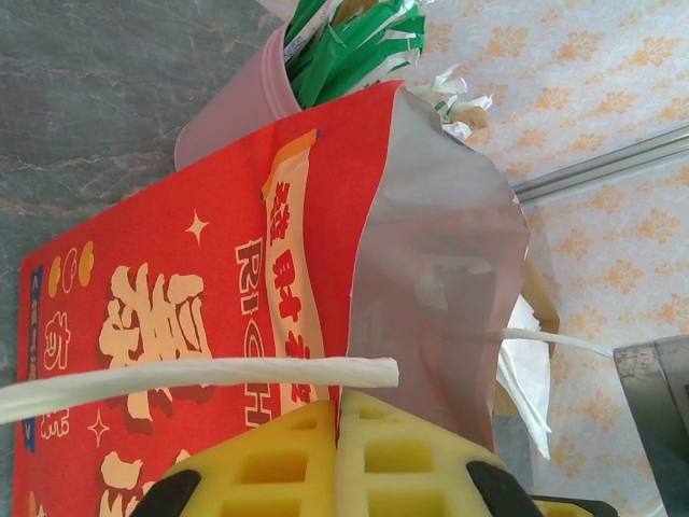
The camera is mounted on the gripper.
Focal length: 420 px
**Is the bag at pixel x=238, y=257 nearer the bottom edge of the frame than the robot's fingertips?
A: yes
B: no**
B: no

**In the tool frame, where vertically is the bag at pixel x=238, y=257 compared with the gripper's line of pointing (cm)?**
up 1.3 cm

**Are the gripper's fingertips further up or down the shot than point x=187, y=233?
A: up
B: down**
B: down

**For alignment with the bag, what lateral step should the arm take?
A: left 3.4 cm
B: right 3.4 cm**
A: left 3.4 cm

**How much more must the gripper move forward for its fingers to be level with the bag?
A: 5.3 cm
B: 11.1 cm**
A: 5.3 cm

